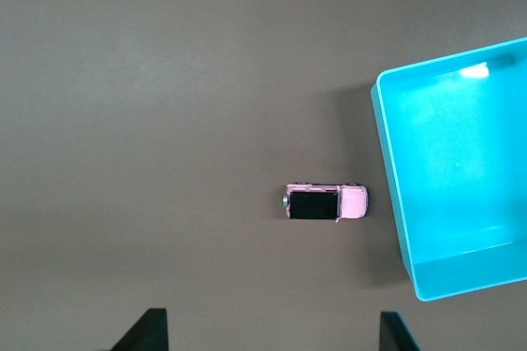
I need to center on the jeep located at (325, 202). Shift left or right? right
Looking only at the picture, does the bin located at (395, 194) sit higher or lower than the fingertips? higher
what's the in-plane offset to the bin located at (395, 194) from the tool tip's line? right by 5.9 in and up by 0.2 in
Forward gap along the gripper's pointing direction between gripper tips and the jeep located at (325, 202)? approx. 15.0 in
